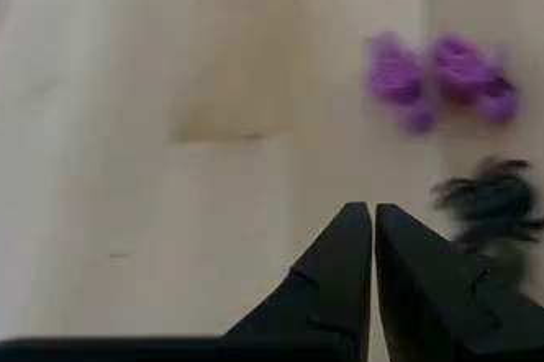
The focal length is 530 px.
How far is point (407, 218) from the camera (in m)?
0.097
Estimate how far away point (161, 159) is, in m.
0.177
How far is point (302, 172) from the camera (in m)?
0.165
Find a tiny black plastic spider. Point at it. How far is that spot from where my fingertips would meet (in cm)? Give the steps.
Where the fingertips would meet: pixel (373, 226), depth: about 11.0 cm
Tiny black plastic spider: pixel (489, 200), depth: about 14.8 cm
Ahead = object depth - fingertip depth = 14.8 - 11.0 = 3.8 cm
Right of the fingertips: about 3.6 cm
Down from the fingertips: about 0.0 cm
Distance = sqrt(ahead^2 + right^2 + down^2) = sqrt(3.8^2 + 3.6^2 + 0.0^2) = 5.2 cm
